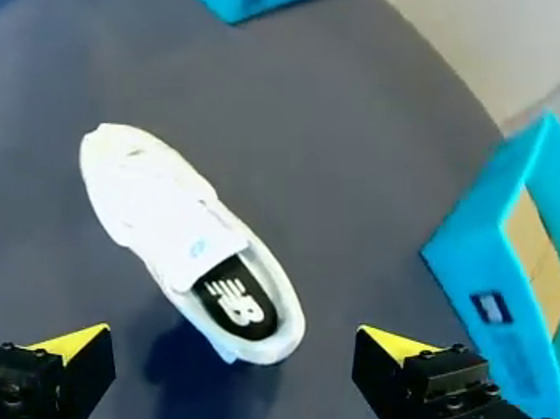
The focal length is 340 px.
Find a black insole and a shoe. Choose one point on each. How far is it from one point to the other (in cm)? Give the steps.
Black insole: at (229, 288), depth ≈ 31.3 cm
Shoe: at (157, 208), depth ≈ 26.2 cm
Difference in the image plane ≈ 9.4 cm
Depth difference = 31.3 - 26.2 = 5.1 cm
Total distance = sqrt(difference in the image plane^2 + depth difference^2) = sqrt(9.4^2 + 5.1^2) = 10.7 cm
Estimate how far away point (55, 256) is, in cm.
33.5
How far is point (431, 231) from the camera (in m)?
0.399
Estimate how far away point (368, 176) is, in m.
0.405
